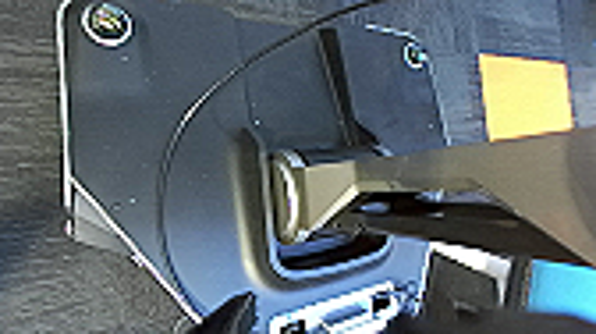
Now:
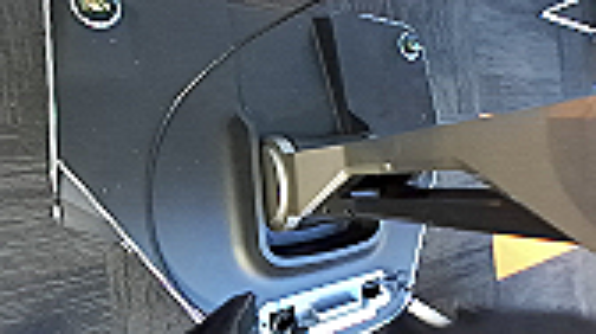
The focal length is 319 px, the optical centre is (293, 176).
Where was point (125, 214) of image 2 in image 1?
[136, 229]
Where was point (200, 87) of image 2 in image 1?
[208, 103]
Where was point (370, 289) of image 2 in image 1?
[381, 300]
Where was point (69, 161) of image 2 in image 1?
[83, 179]
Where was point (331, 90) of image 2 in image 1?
[338, 102]
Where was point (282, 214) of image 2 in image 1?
[292, 228]
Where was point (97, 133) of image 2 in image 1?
[109, 150]
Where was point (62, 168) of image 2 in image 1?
[76, 186]
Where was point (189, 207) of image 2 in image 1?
[200, 222]
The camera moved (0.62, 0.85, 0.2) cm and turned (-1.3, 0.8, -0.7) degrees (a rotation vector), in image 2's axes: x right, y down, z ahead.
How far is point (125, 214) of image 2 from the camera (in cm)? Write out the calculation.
Same point in image 1: (136, 229)
Lens distortion: small
Without the rotation = (136, 229) rotated by (1.3, -0.8, 0.7) degrees = (130, 220)
Disparity in y = 220 − 214 = 6 px, too small to triangulate
Estimated depth ≈ 37.9 cm
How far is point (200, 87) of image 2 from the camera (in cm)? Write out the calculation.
Same point in image 1: (208, 103)
Lens distortion: small
Without the rotation = (208, 103) rotated by (1.3, -0.8, 0.7) degrees = (204, 94)
Disparity in y = 94 − 87 = 7 px, too small to triangulate
Estimated depth ≈ 44.5 cm
